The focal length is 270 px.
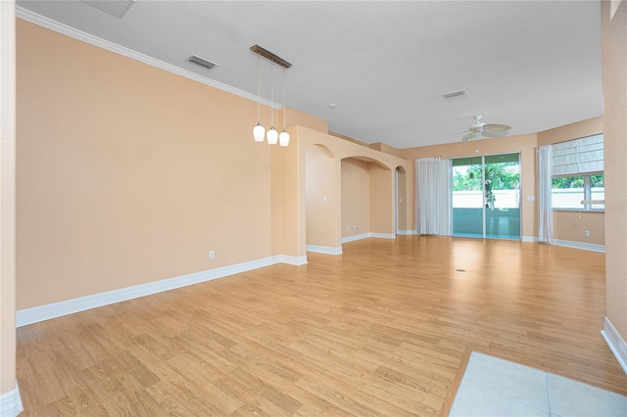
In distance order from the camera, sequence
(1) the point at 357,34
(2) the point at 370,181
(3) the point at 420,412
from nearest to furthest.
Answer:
1. (3) the point at 420,412
2. (1) the point at 357,34
3. (2) the point at 370,181

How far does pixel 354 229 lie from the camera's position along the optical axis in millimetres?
8578

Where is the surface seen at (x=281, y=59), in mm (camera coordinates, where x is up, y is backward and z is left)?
(1982, -3582, 422)

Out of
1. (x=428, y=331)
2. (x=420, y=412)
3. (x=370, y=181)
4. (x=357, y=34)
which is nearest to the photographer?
(x=420, y=412)

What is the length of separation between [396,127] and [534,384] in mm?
6214

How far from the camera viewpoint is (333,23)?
2.88 m

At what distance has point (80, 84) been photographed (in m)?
3.03

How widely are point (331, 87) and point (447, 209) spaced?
6454mm

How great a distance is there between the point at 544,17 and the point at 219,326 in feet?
14.9

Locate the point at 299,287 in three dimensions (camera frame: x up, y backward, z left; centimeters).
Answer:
(-112, -383, 20)

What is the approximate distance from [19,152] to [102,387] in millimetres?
2420

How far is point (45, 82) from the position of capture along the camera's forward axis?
280 cm

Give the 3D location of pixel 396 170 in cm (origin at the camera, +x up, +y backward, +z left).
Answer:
(137, -983, -301)

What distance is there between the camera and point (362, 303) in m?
3.19

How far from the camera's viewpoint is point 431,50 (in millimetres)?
3377

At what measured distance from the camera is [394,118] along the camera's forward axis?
6.25 metres

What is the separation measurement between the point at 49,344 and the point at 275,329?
193 cm

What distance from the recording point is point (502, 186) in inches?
326

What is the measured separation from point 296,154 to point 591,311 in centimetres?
452

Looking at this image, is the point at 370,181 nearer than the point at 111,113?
No

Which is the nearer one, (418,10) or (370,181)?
(418,10)

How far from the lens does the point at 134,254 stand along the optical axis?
3426 mm
